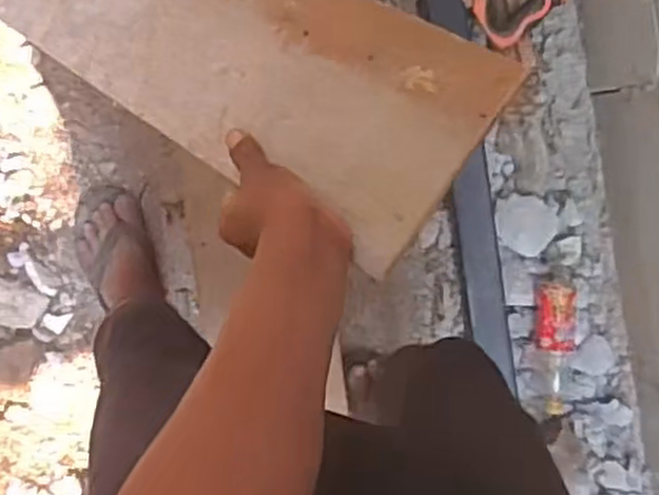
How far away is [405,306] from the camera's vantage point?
122.3 centimetres

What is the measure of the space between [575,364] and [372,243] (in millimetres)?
795

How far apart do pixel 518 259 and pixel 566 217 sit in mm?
97

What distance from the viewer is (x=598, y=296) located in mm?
1238

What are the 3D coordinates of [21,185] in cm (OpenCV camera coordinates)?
(-45.4, -9.2, 110.8)

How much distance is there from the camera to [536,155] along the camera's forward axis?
119.5 centimetres

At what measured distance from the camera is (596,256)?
1229 millimetres

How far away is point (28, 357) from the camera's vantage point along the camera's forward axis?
1132 mm

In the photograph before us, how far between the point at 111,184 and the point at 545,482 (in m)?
0.714

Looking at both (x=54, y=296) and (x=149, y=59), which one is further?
(x=54, y=296)

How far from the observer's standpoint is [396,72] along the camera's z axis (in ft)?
1.875

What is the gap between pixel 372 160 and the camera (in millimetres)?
568

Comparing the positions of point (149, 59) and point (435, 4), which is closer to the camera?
point (149, 59)

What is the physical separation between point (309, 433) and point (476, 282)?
31.99 inches

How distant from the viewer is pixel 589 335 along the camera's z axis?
49.13 inches

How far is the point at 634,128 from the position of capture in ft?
3.521

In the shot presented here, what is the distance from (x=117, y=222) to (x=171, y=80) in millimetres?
502

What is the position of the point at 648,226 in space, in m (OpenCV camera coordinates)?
(0.421, -0.034, 1.102)

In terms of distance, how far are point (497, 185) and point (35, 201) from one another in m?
0.683

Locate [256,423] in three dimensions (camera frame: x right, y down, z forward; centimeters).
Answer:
(-3.8, 8.8, 40.8)
